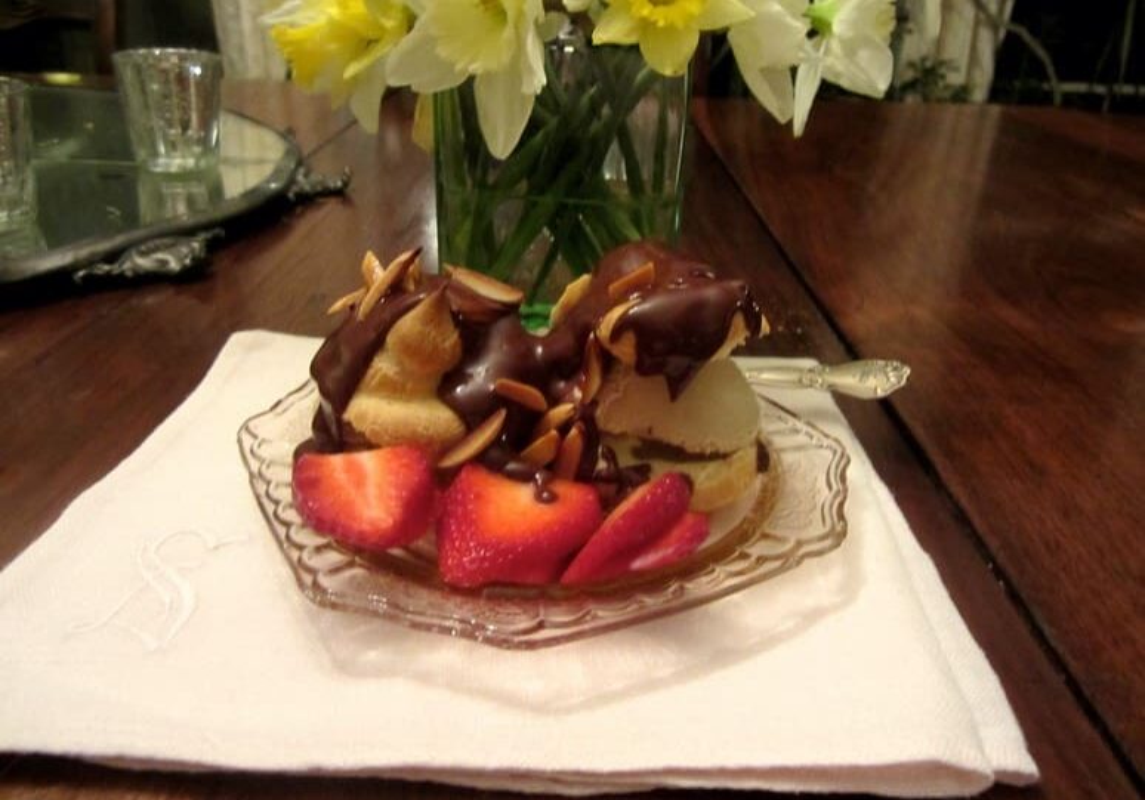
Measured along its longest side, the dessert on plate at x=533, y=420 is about 12.4 cm.
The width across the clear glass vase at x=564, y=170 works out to 9.9 cm.
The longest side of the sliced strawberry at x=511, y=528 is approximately 4.1 cm.
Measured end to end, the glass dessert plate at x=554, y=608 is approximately 14.6 cm.
